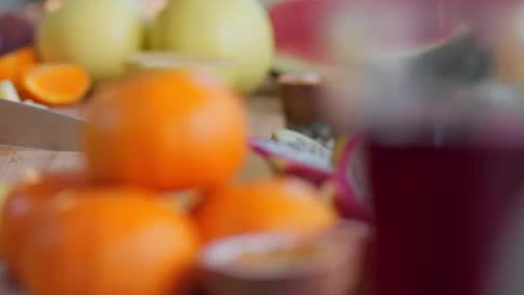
the orange at (x=110, y=255) z distance from camera: 803 mm
